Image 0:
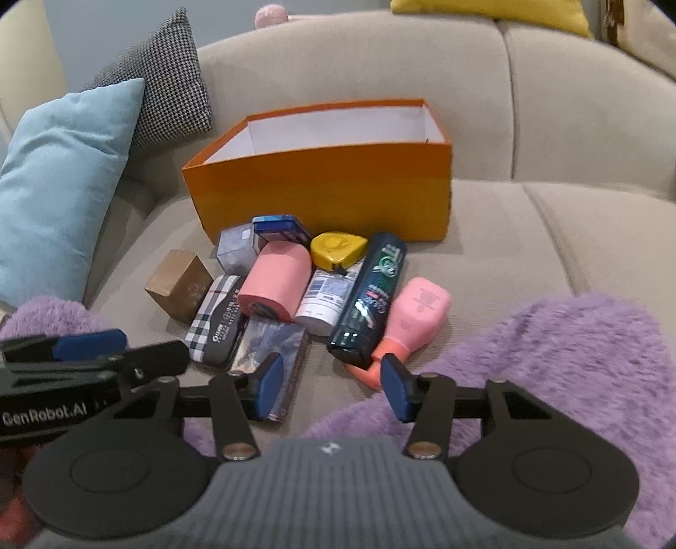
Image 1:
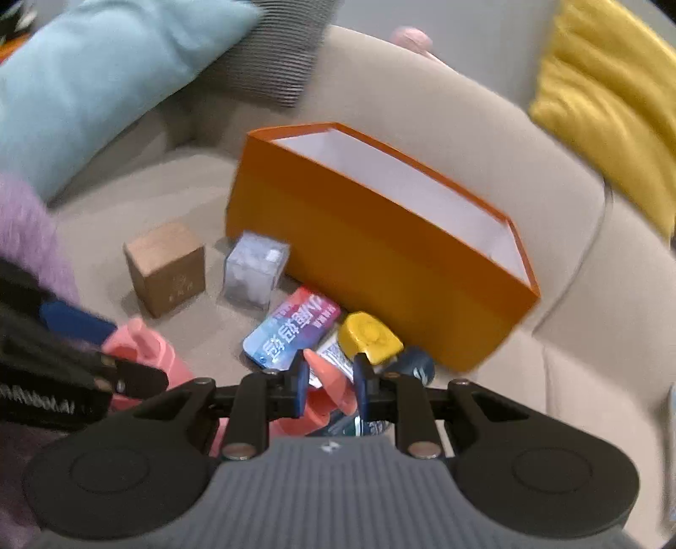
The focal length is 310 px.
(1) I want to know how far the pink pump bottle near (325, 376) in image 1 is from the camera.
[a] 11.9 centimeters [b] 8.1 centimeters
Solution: a
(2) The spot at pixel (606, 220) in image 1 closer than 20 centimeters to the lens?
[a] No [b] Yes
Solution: a
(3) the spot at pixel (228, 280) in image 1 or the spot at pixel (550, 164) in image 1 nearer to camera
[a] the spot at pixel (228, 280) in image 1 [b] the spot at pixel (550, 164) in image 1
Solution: a
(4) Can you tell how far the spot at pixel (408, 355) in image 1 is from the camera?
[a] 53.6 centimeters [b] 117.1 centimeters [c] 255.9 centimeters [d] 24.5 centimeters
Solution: d
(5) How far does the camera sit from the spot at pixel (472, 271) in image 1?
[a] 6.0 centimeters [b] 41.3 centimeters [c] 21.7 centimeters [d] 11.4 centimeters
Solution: c
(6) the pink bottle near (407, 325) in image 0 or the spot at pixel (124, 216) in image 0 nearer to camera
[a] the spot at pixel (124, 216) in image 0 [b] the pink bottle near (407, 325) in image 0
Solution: b
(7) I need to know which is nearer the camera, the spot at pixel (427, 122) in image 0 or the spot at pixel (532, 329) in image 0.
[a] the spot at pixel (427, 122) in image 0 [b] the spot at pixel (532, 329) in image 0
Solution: b
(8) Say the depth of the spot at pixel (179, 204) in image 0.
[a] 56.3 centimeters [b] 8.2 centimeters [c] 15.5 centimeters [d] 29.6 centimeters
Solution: a
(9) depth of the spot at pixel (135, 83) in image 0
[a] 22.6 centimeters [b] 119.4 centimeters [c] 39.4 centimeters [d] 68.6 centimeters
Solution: c
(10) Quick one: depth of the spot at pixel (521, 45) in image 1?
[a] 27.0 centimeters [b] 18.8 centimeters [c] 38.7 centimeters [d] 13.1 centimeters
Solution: c
